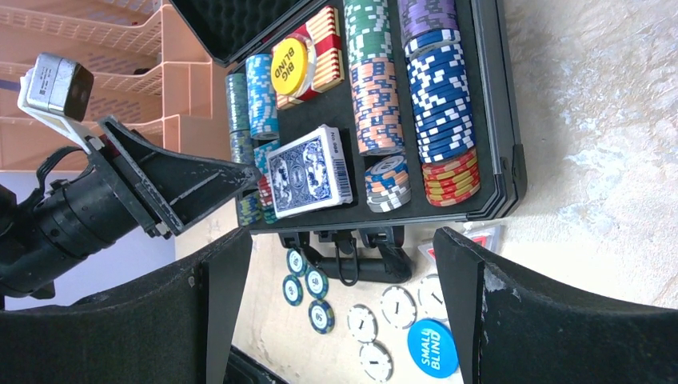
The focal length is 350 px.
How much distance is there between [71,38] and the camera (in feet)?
1.999

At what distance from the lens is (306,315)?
1.424ft

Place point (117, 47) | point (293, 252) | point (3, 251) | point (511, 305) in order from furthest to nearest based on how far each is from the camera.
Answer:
point (117, 47) > point (293, 252) > point (3, 251) > point (511, 305)

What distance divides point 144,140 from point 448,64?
0.742ft

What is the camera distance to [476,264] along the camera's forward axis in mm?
102

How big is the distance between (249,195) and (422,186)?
0.746 ft

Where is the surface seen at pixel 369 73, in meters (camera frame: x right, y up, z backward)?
(0.018, 0.091, -0.255)

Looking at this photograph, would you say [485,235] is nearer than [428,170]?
No

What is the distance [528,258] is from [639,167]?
0.285 feet

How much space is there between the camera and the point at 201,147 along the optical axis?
49.3cm

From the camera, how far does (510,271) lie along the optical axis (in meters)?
0.093

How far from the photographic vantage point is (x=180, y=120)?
469 mm

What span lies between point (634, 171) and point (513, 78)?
0.319 feet

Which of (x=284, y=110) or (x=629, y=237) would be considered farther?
(x=284, y=110)

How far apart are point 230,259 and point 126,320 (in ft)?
0.190

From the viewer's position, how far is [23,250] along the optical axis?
25.2 centimetres

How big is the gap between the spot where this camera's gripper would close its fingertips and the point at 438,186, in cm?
10.1

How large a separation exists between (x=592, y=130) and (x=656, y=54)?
0.162ft

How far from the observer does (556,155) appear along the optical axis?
23.2cm

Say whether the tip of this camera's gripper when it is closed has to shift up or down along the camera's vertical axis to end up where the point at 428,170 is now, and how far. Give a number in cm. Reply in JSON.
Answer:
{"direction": "up", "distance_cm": 3.3}

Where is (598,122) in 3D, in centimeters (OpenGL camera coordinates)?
(15.8, 4.7, -21.4)

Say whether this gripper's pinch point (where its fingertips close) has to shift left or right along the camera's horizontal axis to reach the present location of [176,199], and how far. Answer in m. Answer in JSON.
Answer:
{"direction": "left", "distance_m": 0.133}

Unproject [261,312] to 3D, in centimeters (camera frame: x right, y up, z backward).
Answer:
(-12.4, -16.8, -51.0)

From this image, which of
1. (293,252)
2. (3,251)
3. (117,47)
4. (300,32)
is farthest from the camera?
(117,47)

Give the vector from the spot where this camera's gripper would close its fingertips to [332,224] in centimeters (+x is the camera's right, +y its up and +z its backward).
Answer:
(-1.0, -0.9, -16.3)

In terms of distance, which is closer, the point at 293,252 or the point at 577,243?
the point at 577,243

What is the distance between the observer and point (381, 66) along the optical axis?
25.4cm
